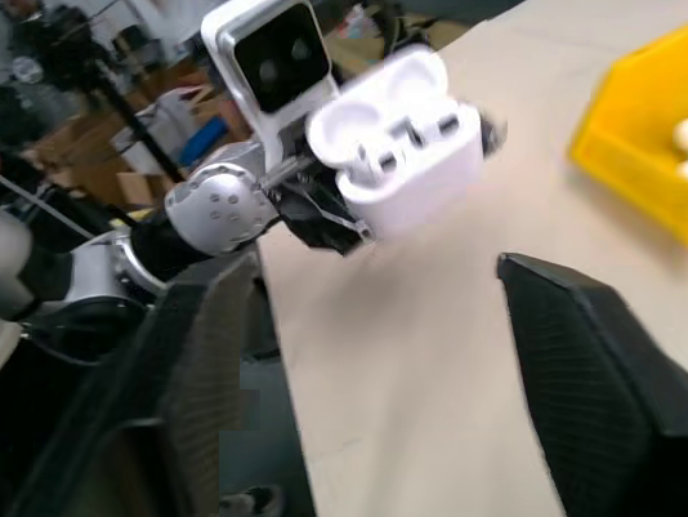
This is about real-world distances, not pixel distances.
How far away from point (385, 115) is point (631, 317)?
11.9 centimetres

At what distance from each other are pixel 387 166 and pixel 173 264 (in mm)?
227

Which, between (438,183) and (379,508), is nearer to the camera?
(438,183)

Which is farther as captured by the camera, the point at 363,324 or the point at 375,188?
the point at 363,324

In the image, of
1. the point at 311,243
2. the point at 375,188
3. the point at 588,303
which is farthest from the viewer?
the point at 311,243

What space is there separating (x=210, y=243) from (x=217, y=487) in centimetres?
27.5

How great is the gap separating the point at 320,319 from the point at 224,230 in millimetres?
104

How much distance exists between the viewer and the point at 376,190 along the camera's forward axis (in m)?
0.165

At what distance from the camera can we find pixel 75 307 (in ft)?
1.086

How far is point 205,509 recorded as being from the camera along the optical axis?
0.071 m

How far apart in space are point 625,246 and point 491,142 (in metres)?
0.163

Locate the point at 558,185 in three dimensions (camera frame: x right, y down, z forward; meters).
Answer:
(0.159, -0.055, 0.375)

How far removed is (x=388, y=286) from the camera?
37.9cm

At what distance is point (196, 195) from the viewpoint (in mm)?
324

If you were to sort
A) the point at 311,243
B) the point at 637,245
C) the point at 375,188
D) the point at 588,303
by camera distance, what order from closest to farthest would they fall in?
the point at 588,303, the point at 375,188, the point at 311,243, the point at 637,245

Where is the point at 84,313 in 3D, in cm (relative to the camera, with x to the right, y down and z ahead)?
(-17.2, 3.7, 33.3)

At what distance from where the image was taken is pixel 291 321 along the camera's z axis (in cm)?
39.9

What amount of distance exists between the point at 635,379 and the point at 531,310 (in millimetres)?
29

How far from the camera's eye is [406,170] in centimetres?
16.5

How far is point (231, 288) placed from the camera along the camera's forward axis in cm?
8.8

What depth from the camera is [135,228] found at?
356 millimetres

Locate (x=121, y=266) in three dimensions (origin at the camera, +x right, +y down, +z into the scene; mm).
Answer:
(-154, 5, 348)

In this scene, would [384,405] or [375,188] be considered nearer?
[375,188]
